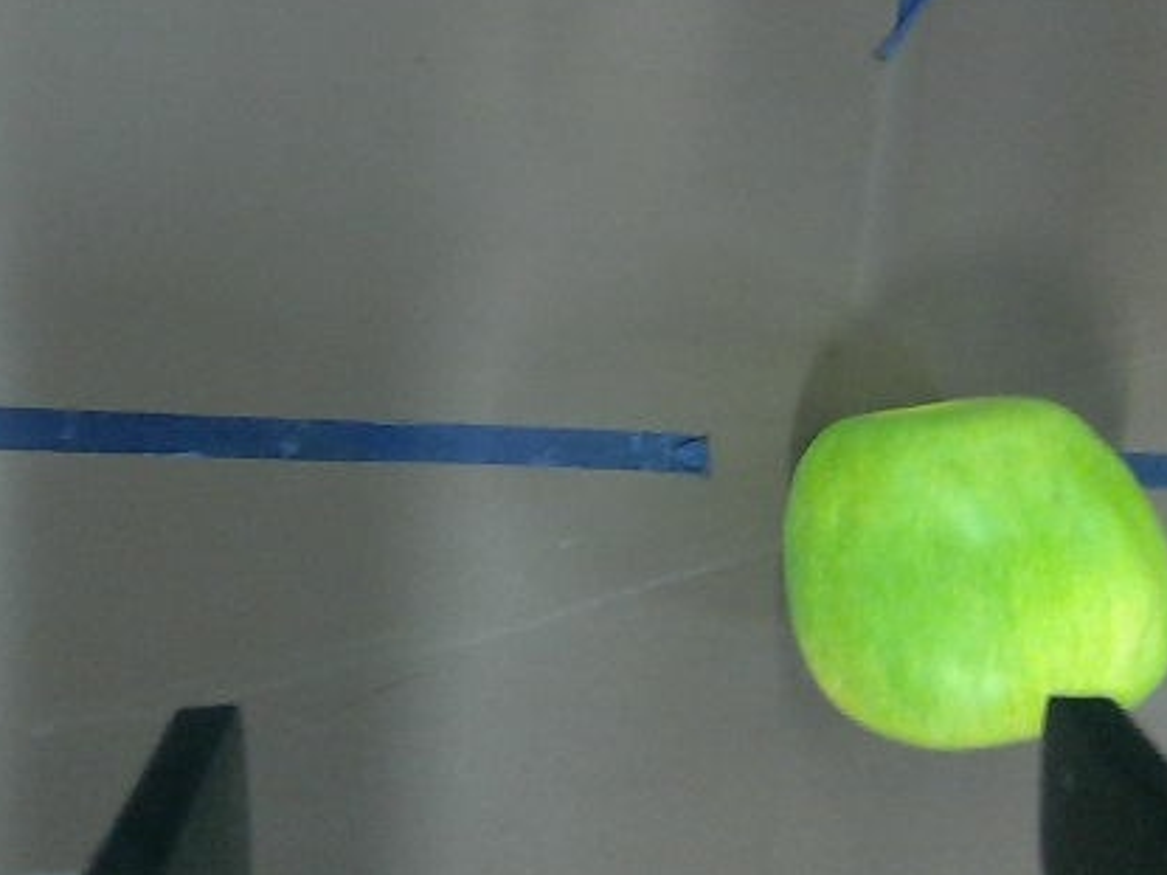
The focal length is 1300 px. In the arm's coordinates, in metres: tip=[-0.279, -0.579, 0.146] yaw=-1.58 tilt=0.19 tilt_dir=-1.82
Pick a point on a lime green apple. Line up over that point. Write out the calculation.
Lime green apple: pixel (979, 566)
Spot straight below the gripper: (473, 410)
Offset right in the image ≈ 0.102 m
Offset up in the image ≈ -0.029 m
Image right, in the arm's axes = (cos(yaw), sin(yaw)) = (cos(-1.58), sin(-1.58)) = (-0.009, -1.000)
Image up, in the arm's axes = (-sin(yaw), cos(yaw)) = (1.000, -0.009)
Move = offset right × image right + offset up × image up = 0.102 × (-0.009, -1.000) + (-0.029) × (1.000, -0.009) = (-0.030, -0.102) m
Goal = tip + move = (-0.279, -0.579) + (-0.030, -0.102) = (-0.309, -0.681) m
Length of the move = √((-0.030)² + (-0.102)²) = 0.106 m
Lined up before moving (within 0.02 m)? 0.106 ≥ 0.02, so no
